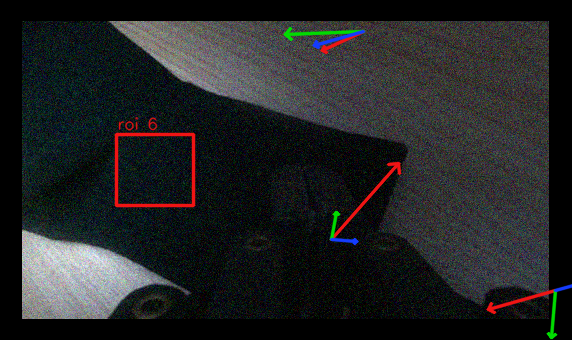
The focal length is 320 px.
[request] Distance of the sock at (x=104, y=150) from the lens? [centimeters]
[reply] roughly 13.2cm
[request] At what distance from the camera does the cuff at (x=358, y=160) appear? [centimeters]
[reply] roughly 10.1cm
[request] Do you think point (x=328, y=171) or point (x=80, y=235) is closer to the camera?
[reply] point (x=328, y=171)
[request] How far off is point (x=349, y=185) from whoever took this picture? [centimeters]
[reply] roughly 9.7cm
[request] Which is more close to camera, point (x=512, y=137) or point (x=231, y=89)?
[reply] point (x=512, y=137)
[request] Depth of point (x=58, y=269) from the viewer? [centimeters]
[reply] roughly 11.4cm
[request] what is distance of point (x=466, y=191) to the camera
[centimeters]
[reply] roughly 11.3cm
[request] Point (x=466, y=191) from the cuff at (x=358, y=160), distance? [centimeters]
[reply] roughly 4.3cm
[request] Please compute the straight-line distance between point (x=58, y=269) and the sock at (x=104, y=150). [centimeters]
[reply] roughly 4.9cm
